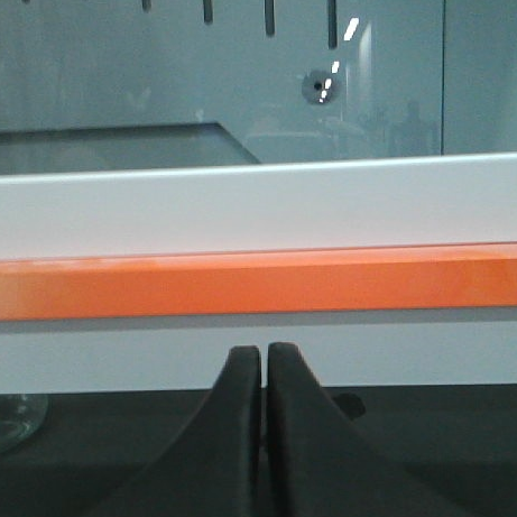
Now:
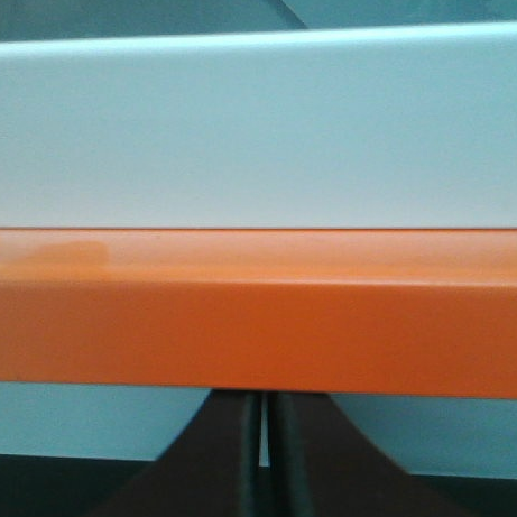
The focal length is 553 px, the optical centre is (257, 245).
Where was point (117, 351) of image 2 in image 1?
[156, 292]
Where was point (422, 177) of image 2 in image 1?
[285, 223]
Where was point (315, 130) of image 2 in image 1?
[239, 204]
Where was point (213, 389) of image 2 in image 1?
on the gripper
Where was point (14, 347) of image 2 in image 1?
[111, 294]
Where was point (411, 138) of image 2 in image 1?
[278, 206]
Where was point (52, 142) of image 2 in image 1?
[124, 214]
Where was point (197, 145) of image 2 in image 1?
[189, 212]
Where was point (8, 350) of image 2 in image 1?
[109, 295]
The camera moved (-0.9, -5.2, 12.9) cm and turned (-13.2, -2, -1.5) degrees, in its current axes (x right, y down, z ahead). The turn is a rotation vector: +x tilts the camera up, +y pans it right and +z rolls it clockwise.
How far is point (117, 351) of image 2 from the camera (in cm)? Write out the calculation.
Same point in image 1: (156, 292)
Lens distortion: small
Corrected for the turn = (156, 292) rotated by (13.2, 2, 1.5) degrees = (176, 162)
Parallax in y = 162 - 351 = -189 px
Pixels from centre = 162 - 245 = -83 px
Depth = (focal length * move down - pixels from centre * move ahead) / parallax = (553 * (-5.2) - (-83) * 12.9) / (-189) = (-2875.6 - (-1070.7)) / (-189) = -1804.9 / (-189) = 9.5 cm
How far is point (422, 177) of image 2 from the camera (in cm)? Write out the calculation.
Same point in image 1: (285, 223)
Lens distortion: small
Corrected for the turn = (285, 223) rotated by (13.2, 2, 1.5) degrees = (308, 93)
Parallax in x = 308 - 422 = -114 px
Pixels from centre = 308 - 257 = 51 px
Depth = (focal length * move right - pixels from centre * move ahead) / parallax = (553 * (-0.9) - 51 * 12.9) / (-114) = (-497.7 - 657.9) / (-114) = -1155.6 / (-114) = 10.1 cm
